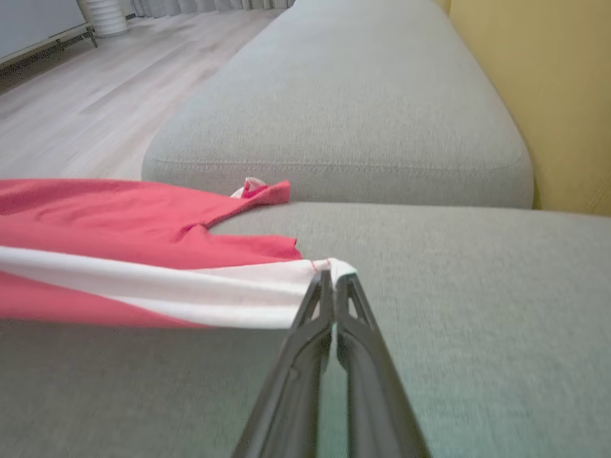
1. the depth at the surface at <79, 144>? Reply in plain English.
The surface at <79, 144> has a depth from the camera of 1303 mm.
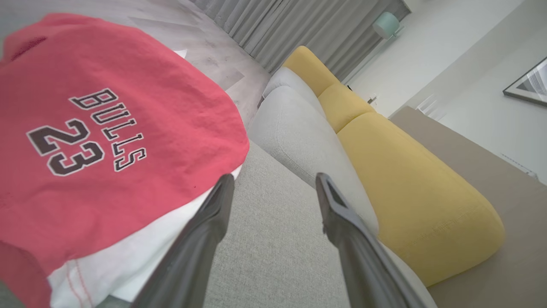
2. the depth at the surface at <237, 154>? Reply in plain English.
The surface at <237, 154> has a depth from the camera of 268 mm.
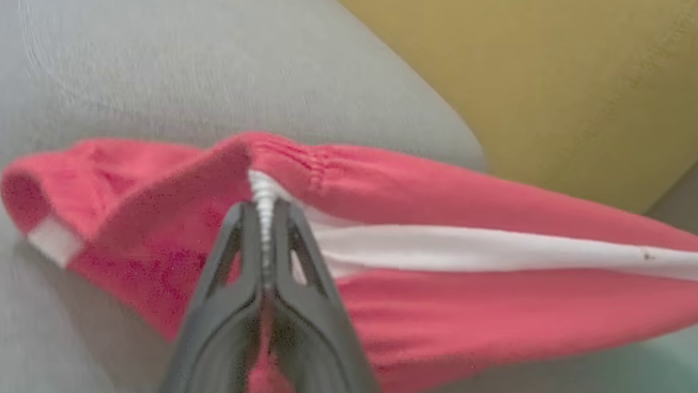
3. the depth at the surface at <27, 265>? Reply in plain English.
The surface at <27, 265> has a depth from the camera of 182 mm.
